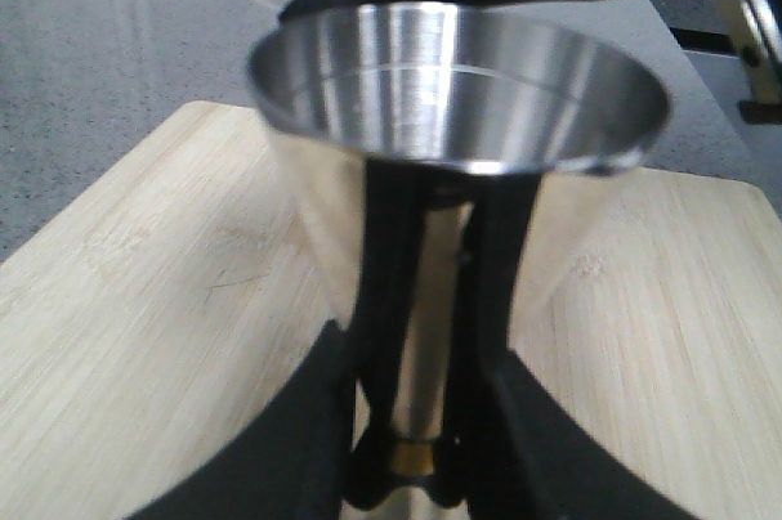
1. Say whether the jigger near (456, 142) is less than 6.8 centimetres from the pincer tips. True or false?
True
